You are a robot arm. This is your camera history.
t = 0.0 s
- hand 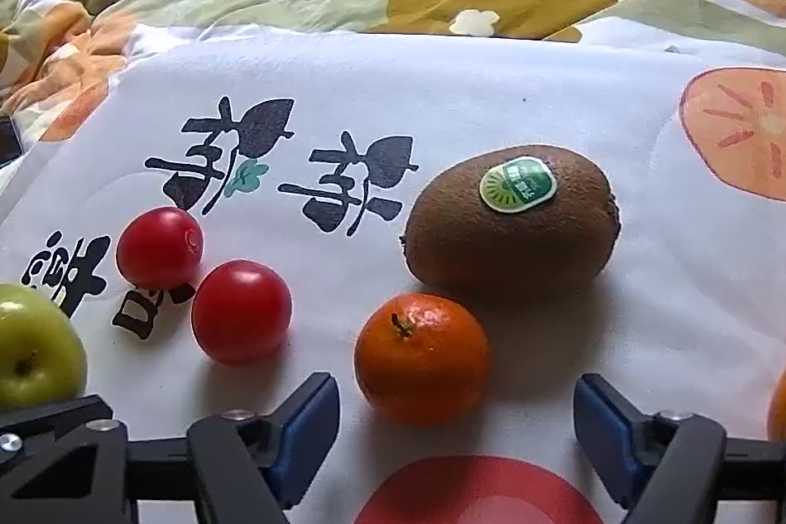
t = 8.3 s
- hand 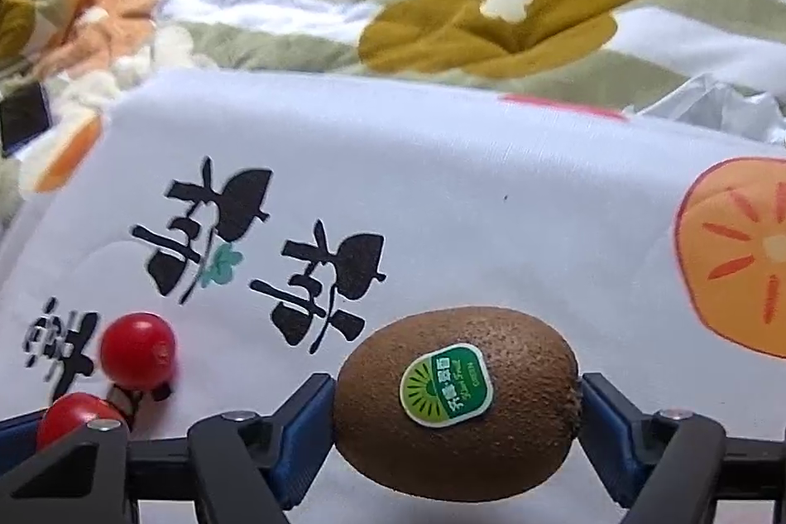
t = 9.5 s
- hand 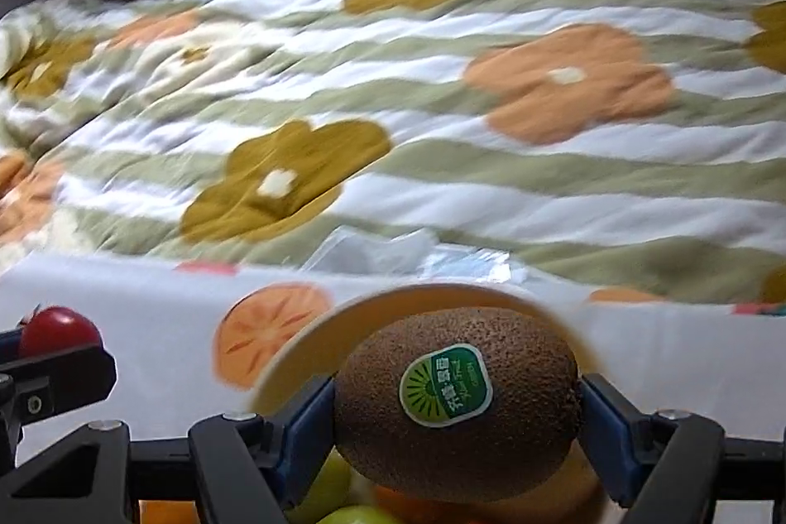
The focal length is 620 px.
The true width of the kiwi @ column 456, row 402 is 0.050 metres.
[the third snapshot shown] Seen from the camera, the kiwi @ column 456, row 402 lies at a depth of 0.115 metres.
